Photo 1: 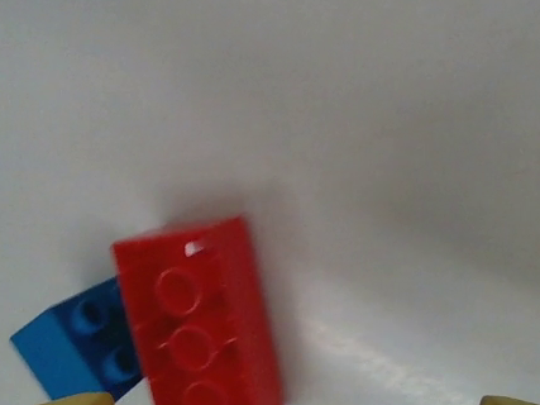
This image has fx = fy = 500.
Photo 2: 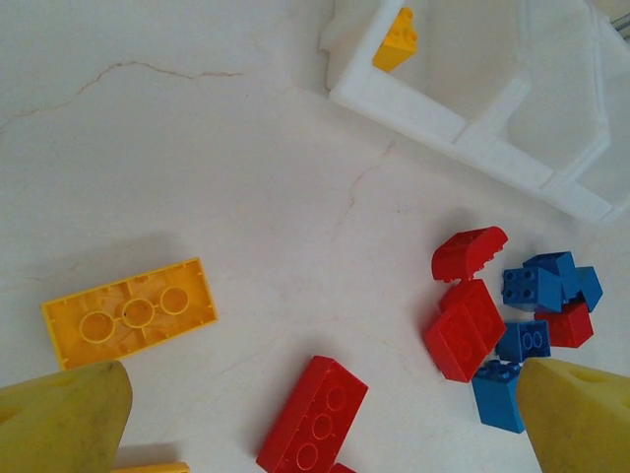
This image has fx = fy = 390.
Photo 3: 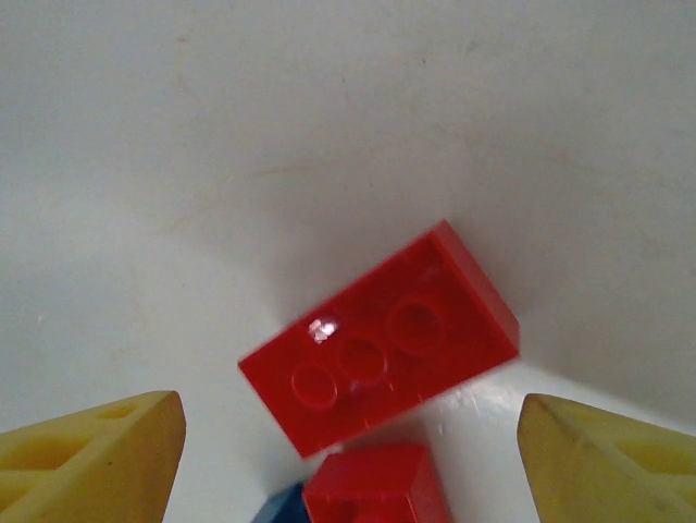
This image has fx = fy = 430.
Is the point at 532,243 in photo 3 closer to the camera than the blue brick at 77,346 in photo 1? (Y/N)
Y

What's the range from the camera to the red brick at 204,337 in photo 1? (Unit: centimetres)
13.0 cm

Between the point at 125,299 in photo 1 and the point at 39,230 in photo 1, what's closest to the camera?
the point at 125,299 in photo 1

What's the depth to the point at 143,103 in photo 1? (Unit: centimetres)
14.9 cm

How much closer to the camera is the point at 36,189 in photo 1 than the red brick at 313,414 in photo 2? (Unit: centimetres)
3.6 cm

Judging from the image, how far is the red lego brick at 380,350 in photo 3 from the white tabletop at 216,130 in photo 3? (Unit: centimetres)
7.9 cm

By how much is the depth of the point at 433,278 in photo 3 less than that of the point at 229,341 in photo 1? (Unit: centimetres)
3.9 cm

